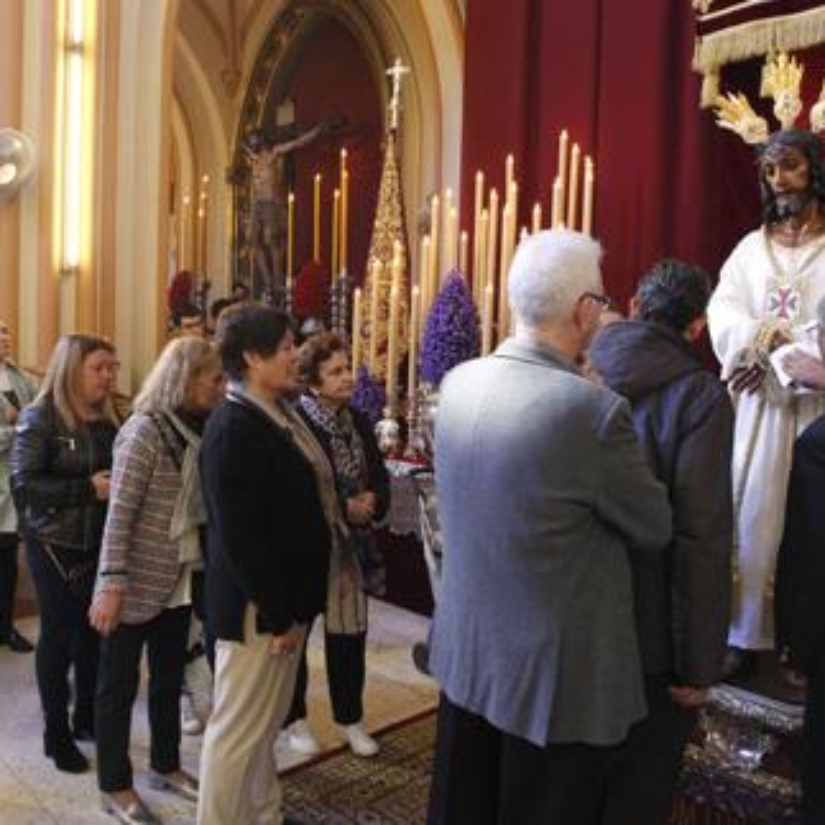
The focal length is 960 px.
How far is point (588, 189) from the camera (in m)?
4.512
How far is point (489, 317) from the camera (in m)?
4.387
